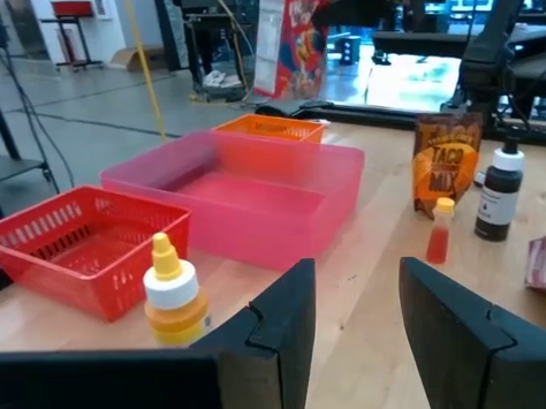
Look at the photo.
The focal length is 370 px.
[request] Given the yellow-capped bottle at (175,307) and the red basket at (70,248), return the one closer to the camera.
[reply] the yellow-capped bottle
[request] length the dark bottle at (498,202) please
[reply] 4.2 inches
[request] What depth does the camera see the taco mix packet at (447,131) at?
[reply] 16.1 inches
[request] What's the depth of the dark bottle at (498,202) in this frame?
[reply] 14.9 inches
